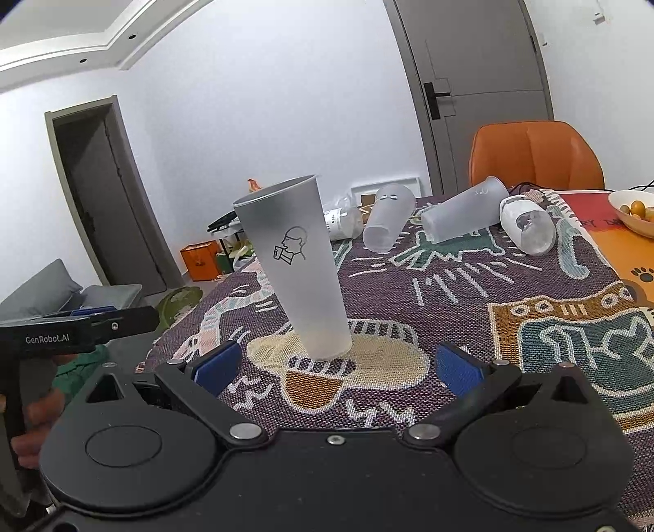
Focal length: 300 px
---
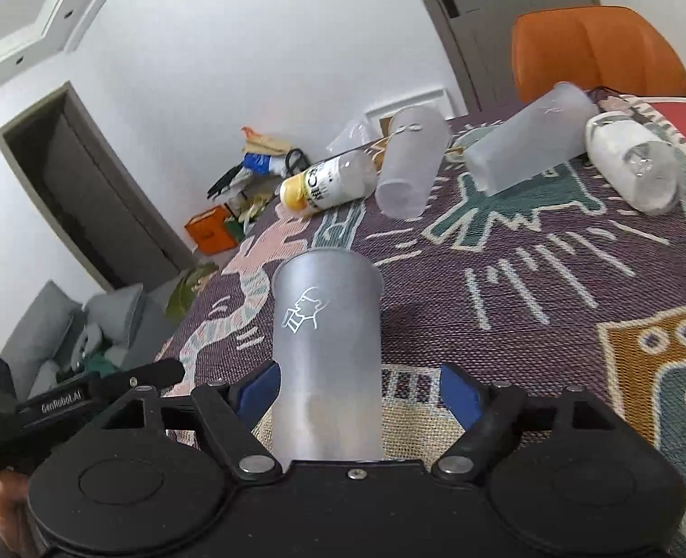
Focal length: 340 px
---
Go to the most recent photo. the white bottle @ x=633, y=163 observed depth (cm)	18
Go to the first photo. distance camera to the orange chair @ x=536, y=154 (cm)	77
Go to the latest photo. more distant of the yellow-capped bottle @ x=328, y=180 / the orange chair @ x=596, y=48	orange chair
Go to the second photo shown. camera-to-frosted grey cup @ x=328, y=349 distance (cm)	19
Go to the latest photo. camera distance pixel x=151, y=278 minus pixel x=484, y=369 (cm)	265
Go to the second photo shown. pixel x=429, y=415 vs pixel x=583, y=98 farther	pixel x=583, y=98
